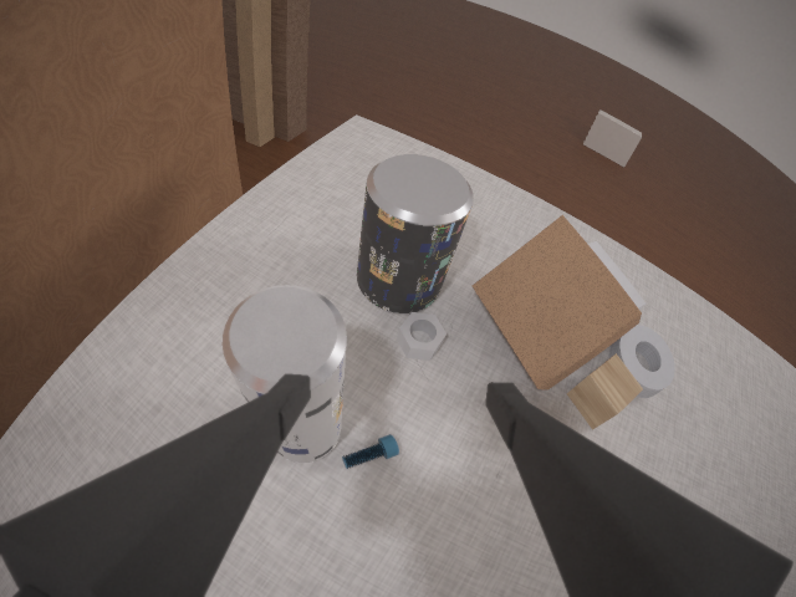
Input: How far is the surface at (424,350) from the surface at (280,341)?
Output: 15.9 cm.
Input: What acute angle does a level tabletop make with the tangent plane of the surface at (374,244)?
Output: 90 deg.
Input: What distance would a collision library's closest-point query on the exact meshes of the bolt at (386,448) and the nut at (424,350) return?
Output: 6.6 cm.
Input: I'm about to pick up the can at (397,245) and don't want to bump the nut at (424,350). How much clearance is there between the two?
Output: 0.7 cm.
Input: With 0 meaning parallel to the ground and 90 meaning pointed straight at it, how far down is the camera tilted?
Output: 54 deg.
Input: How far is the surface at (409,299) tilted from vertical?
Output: 0 deg.
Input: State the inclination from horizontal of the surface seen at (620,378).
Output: 0 deg.
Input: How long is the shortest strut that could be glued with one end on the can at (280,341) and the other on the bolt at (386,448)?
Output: 0.8 cm.
